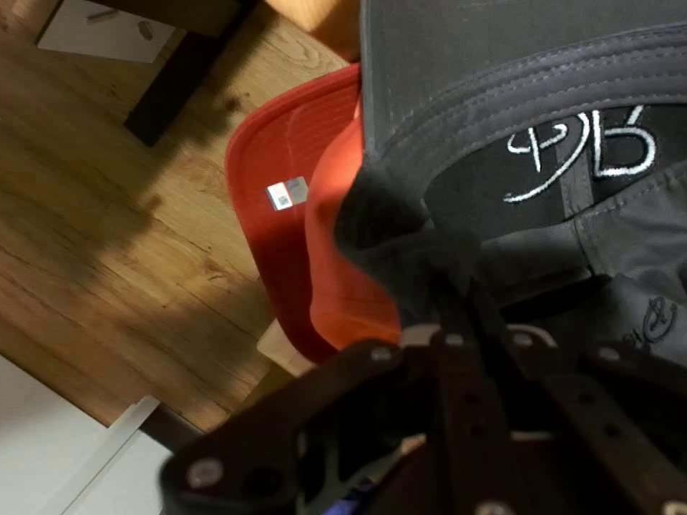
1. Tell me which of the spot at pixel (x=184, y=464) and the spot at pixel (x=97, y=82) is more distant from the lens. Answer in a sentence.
When the spot at pixel (x=184, y=464) and the spot at pixel (x=97, y=82) are compared by camera distance, the farther is the spot at pixel (x=97, y=82).
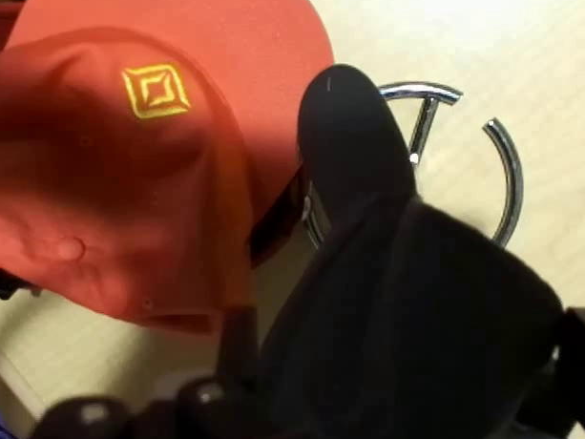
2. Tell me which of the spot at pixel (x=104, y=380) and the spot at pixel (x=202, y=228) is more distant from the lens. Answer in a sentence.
When the spot at pixel (x=104, y=380) and the spot at pixel (x=202, y=228) are compared by camera distance, the farther is the spot at pixel (x=104, y=380).
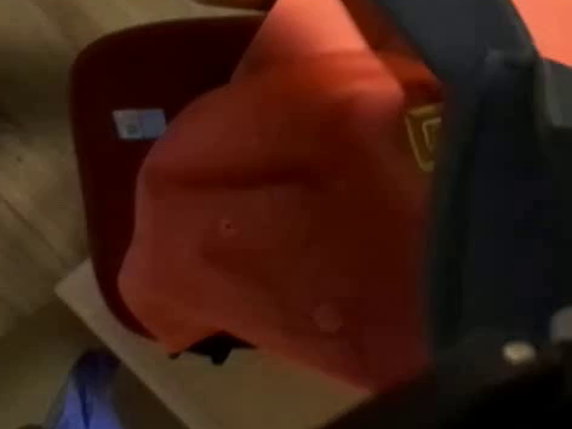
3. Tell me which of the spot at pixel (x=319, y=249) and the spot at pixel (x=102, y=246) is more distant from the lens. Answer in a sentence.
When the spot at pixel (x=319, y=249) and the spot at pixel (x=102, y=246) are compared by camera distance, the farther is the spot at pixel (x=102, y=246).
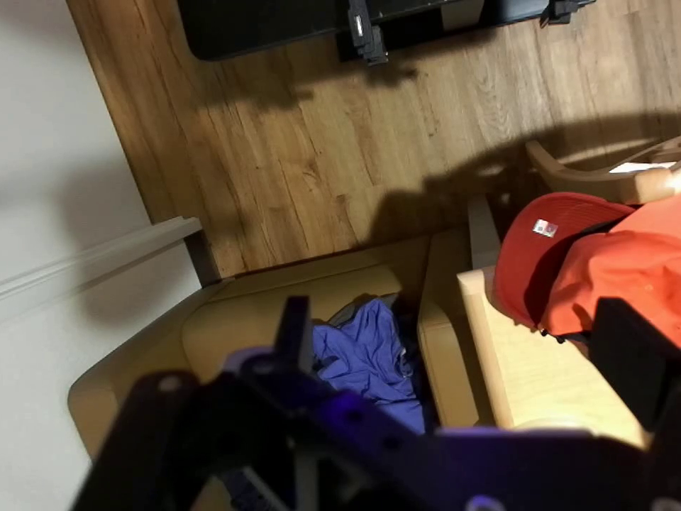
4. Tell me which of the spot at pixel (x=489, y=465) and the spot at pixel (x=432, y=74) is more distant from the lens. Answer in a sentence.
When the spot at pixel (x=489, y=465) and the spot at pixel (x=432, y=74) are compared by camera distance, the farther is the spot at pixel (x=432, y=74).
